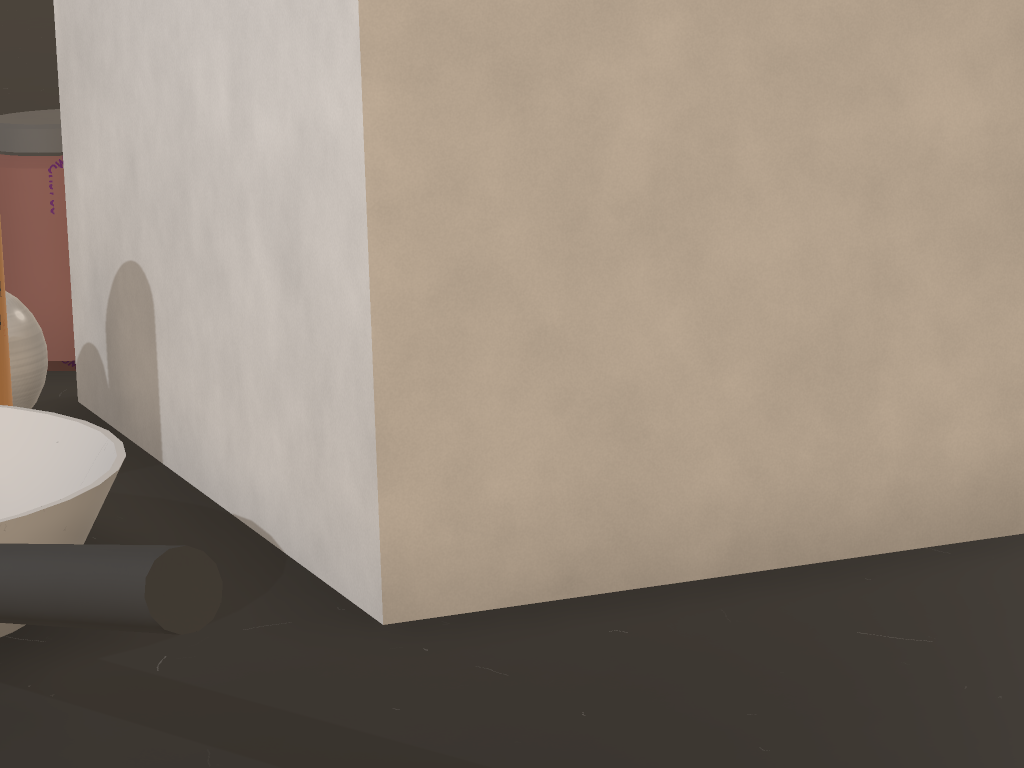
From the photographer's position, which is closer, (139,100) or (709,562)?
(709,562)

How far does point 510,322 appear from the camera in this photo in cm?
88.3

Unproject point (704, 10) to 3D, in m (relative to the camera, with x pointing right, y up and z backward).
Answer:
(0.061, 0.119, -0.891)

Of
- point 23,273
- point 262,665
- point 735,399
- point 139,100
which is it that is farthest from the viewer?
point 23,273

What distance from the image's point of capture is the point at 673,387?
91.0cm

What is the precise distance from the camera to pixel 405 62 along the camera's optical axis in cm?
85.5

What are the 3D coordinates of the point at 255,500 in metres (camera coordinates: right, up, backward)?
(-0.092, -0.042, -1.003)

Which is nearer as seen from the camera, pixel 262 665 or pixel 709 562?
pixel 262 665

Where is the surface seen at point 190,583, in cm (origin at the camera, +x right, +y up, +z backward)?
(-7.9, -4.9, -68.9)

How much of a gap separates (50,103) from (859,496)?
71.34 inches

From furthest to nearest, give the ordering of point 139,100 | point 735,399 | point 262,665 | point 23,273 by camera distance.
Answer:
point 23,273
point 139,100
point 735,399
point 262,665

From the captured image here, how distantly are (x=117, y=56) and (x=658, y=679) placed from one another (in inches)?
16.63

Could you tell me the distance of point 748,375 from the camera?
3.017 ft

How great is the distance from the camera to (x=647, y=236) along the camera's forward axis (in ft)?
2.942

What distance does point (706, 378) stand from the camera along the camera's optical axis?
0.914 meters

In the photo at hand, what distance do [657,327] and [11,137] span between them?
1.627 ft

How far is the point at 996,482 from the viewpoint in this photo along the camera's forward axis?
96.4 cm

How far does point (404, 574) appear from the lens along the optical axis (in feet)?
2.901

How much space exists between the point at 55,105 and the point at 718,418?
5.889ft

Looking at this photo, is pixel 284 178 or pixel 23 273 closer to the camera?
pixel 284 178

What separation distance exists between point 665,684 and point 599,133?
0.596 ft

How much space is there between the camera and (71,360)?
4.304ft

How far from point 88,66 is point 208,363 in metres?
0.187
